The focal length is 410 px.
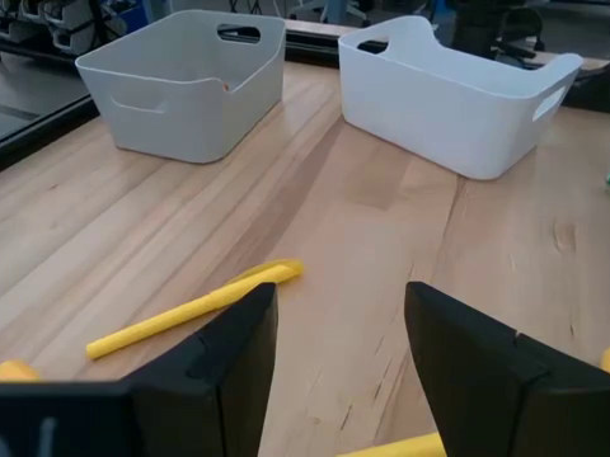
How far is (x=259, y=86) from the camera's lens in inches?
16.62

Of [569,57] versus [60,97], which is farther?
[60,97]

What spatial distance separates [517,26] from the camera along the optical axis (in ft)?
1.86

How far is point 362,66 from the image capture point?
38.5 cm

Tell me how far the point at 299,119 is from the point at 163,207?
7.40 inches

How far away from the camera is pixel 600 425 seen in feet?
0.15

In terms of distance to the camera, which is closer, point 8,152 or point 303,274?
point 303,274

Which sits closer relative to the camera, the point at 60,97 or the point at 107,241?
the point at 107,241

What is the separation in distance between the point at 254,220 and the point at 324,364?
13.6 cm

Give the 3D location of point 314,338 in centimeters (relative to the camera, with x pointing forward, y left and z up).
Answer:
(24.4, -0.6, -6.5)

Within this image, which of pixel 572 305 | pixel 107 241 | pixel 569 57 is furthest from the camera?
pixel 569 57

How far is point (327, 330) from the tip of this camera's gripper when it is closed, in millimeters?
145

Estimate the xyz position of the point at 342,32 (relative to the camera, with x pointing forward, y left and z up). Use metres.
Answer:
(0.643, -0.058, 0.307)

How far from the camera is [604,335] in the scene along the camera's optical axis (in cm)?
24.3

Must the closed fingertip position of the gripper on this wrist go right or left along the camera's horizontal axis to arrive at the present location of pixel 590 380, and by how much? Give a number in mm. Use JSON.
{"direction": "right", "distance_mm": 30}

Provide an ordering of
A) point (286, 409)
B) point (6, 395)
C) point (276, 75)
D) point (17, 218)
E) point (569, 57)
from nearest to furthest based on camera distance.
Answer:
point (6, 395)
point (286, 409)
point (17, 218)
point (569, 57)
point (276, 75)

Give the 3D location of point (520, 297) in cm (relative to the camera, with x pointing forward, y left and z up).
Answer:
(26.6, -14.0, -4.5)

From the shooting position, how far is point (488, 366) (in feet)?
0.22

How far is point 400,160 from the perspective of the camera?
389 mm

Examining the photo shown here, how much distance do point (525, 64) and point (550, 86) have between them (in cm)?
23.6

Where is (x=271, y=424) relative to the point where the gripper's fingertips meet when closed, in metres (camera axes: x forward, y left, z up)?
(0.096, 0.028, -0.079)

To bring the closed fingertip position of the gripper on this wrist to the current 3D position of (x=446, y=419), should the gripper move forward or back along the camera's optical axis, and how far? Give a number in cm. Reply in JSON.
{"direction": "back", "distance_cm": 2.7}

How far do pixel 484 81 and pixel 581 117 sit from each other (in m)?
0.12

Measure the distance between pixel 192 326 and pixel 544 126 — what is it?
1.162 feet

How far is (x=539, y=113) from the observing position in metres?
0.35

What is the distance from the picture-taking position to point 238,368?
0.223 ft

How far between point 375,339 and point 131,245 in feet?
0.62
